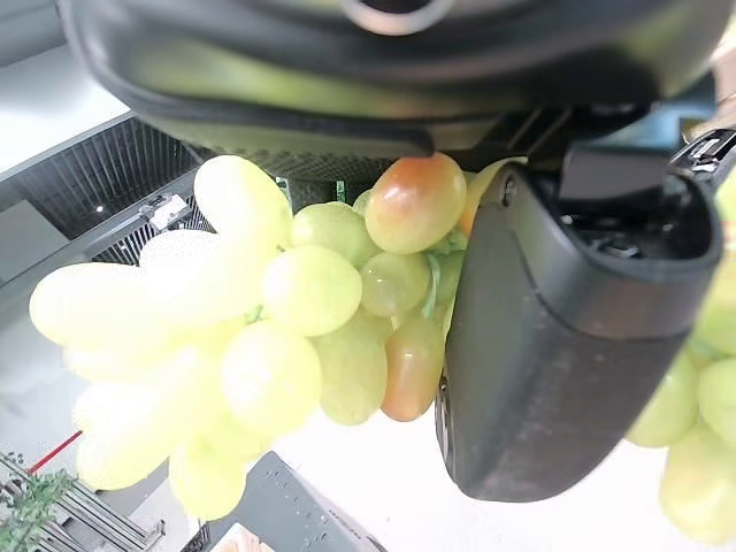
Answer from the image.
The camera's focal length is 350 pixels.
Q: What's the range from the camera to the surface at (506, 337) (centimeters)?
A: I'd estimate 6.6 cm.
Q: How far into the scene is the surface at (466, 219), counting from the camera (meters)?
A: I'd say 0.086 m.
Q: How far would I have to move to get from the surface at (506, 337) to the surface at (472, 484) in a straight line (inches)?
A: They're about 1.6 in apart.
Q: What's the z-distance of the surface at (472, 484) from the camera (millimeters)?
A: 82 mm.
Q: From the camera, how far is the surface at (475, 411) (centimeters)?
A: Close to 7.7 cm.
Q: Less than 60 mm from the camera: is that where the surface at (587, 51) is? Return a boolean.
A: True
